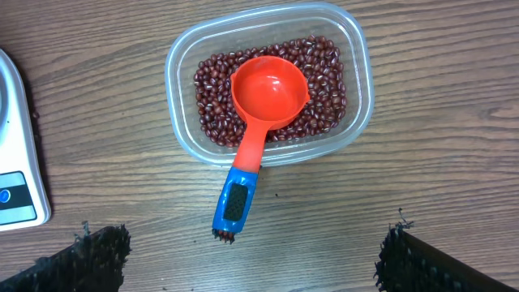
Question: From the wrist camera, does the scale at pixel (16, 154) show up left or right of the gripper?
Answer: left

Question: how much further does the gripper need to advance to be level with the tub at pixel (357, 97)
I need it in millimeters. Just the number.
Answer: 133

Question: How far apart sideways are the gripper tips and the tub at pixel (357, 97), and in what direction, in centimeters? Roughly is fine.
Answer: right: 8

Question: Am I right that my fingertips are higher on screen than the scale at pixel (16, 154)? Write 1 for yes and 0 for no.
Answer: 0

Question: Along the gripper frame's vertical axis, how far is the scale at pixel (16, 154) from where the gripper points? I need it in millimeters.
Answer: down: 52

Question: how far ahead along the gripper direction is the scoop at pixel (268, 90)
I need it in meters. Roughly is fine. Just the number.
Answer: 0.17

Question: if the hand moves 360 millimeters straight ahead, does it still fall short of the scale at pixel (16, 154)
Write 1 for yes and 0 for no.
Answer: 0

